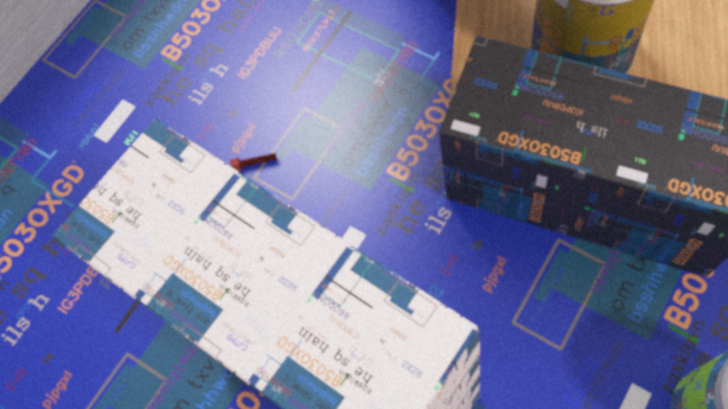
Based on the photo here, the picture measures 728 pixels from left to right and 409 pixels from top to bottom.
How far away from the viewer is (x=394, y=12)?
562 millimetres

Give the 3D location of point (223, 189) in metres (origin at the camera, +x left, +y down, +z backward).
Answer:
(0.056, -0.006, -0.300)

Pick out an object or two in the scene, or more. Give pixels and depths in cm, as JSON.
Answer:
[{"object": "bolt", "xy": [251, 161], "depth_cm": 52.4}, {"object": "box", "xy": [282, 304], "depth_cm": 27.9}]

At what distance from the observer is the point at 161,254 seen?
11.55 inches

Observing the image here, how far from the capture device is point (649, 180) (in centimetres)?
37.7

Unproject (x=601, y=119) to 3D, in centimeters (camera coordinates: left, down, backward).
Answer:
(-13.0, -4.7, -39.3)

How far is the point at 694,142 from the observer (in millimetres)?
381

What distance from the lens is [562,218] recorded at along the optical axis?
45.3 cm

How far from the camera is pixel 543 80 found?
407 mm

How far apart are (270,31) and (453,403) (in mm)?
347

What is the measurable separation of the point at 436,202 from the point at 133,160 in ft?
0.782

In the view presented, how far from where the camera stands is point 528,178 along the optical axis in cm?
41.7

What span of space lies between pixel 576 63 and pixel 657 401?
20.8 cm

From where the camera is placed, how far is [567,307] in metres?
0.460
